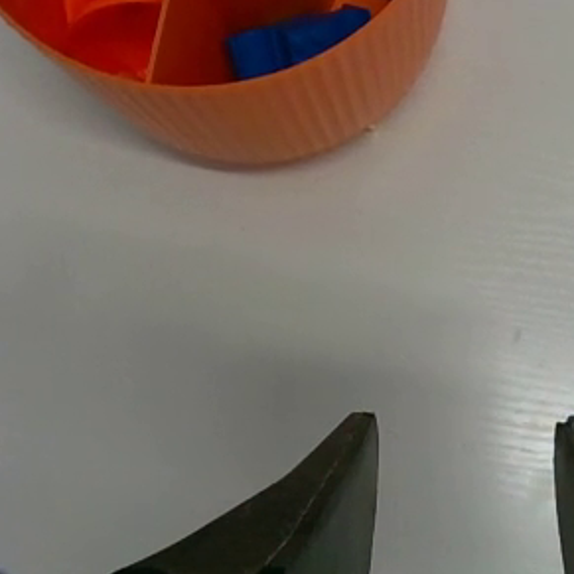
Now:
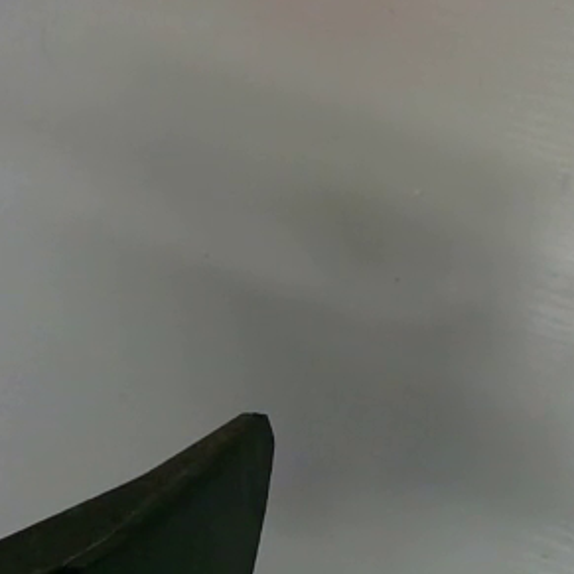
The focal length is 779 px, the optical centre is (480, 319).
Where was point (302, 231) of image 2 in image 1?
[299, 400]
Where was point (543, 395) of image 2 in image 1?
[522, 516]
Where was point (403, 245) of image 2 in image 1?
[387, 402]
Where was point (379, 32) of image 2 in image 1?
[349, 228]
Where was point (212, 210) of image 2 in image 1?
[218, 391]
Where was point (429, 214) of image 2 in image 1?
[406, 373]
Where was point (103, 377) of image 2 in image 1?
[129, 552]
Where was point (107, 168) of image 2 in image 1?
[123, 365]
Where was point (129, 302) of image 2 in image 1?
[149, 481]
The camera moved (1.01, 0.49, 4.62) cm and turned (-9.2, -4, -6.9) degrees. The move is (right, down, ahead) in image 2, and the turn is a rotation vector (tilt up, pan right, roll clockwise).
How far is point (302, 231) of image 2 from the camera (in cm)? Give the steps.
Same point in image 1: (299, 400)
Lens distortion: small
Without the rotation = (299, 400) rotated by (9.2, 4, 6.9) degrees = (355, 256)
Disparity in x = 355 − 302 = 53 px
Pixels from centre = 355 − 480 = -125 px
Depth = (focal length × move right − pixels from centre × move ahead) / disparity = (779 × 1.01 − (-125) × 4.62) / 53 = (786.79 − (-577.5)) / 53 = 1364.29 / 53 = 25.7 cm
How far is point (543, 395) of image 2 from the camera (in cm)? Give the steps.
Same point in image 1: (522, 516)
Lens distortion: small
Without the rotation = (522, 516) rotated by (9.2, 4, 6.9) degrees = (559, 395)
Disparity in x = 559 − 543 = 16 px
Pixels from centre = 559 − 480 = 79 px
Depth = (focal length × move right − pixels from centre × move ahead) / disparity = (779 × 1.01 − 79 × 4.62) / 16 = (786.79 − 364.98) / 16 = 421.81 / 16 = 26.4 cm
